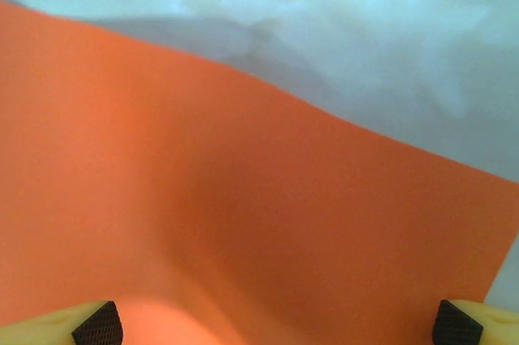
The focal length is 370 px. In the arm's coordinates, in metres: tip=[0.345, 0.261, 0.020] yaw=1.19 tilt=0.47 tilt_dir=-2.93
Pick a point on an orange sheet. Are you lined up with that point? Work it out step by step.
Orange sheet: pixel (279, 247)
Where the gripper would land: (288, 303)
Offset right in the image ≈ -0.003 m
Offset up in the image ≈ 0.016 m
Image right, in the arm's axes = (cos(yaw), sin(yaw)) = (cos(1.19), sin(1.19)) = (0.372, 0.928)
Image up, in the arm's axes = (-sin(yaw), cos(yaw)) = (-0.928, 0.372)
Move = offset right × image right + offset up × image up = -0.003 × (0.372, 0.928) + 0.016 × (-0.928, 0.372) = (-0.016, 0.003) m
Target = tip + move = (0.345, 0.261) + (-0.016, 0.003) = (0.329, 0.264) m
Length of the move = √((-0.016)² + 0.003²) = 0.016 m
Lined up (within 0.02 m)? 0.016 < 0.02, so yes
